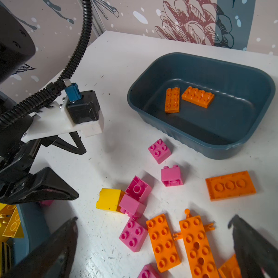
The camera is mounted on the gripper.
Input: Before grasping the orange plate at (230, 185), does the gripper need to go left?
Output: No.
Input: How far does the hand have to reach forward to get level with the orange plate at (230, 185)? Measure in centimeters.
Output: 11.8 centimeters.
